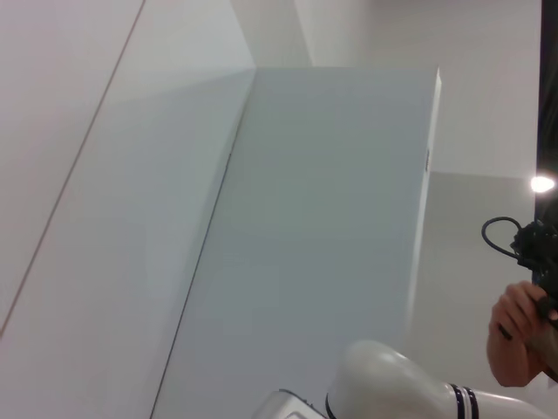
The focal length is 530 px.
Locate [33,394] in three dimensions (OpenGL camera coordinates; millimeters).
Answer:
(-284, -216, -637)

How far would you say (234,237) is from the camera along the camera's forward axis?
3.418ft

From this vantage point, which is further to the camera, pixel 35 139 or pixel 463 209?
pixel 463 209

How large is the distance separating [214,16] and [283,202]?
0.39m

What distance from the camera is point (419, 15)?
2695 mm

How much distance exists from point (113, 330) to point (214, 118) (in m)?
0.47

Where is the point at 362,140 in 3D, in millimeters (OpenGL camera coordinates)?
(181, 146, -1079)

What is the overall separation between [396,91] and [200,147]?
1.419 ft

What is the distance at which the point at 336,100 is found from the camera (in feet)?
3.77

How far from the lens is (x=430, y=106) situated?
1.08 metres

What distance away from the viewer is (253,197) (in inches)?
42.42

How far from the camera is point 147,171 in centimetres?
84.0

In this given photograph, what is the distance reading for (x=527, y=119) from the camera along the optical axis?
2.28 metres

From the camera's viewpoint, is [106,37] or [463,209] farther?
[463,209]

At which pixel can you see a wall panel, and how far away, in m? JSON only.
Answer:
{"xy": [330, 217], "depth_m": 1.010}

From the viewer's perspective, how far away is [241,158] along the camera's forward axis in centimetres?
113.4

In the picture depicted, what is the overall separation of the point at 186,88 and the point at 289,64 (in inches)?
27.25
